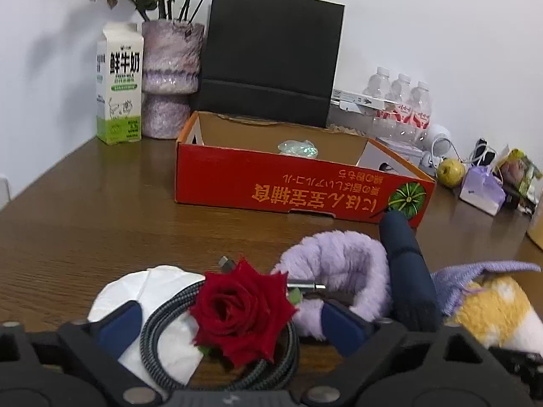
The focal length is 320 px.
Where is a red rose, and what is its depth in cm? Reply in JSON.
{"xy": [239, 310], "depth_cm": 16.0}
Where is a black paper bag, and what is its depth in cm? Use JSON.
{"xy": [272, 46], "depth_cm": 52.1}
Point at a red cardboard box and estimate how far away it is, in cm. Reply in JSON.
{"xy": [230, 162], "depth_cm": 33.0}
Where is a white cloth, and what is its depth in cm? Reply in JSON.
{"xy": [151, 287], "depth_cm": 20.2}
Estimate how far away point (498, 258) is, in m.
0.340
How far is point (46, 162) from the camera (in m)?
0.727
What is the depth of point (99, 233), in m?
0.287
